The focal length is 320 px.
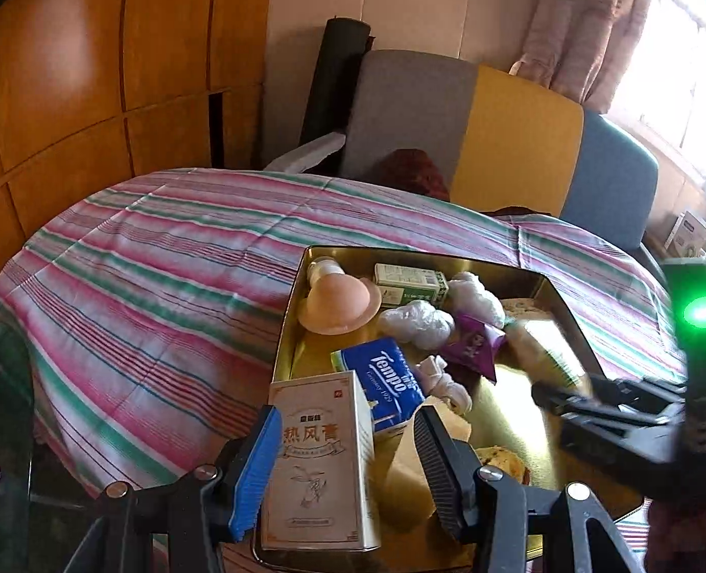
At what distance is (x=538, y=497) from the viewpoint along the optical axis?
2.42 inches

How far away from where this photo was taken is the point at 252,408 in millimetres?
217

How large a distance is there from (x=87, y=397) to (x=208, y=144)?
42.42 inches

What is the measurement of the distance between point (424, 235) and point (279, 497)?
394 mm

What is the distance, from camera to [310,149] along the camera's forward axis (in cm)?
81.4

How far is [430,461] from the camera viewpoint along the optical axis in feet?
0.29

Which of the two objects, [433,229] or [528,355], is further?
[433,229]

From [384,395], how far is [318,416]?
0.07 m

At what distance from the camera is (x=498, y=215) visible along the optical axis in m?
0.62

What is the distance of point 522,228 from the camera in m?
0.51

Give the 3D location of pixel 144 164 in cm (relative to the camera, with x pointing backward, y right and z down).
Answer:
(-75.4, -62.2, -39.6)

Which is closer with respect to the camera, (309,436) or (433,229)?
(309,436)

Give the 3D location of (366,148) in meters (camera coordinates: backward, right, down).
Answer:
(-0.989, 0.046, -0.469)

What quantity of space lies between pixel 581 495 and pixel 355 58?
47.93 inches

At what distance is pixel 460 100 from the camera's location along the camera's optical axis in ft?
2.73

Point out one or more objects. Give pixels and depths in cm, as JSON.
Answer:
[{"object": "gold tray", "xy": [298, 299], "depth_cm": 26.6}]

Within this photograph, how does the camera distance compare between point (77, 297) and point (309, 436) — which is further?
point (77, 297)

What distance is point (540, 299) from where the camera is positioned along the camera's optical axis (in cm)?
31.5
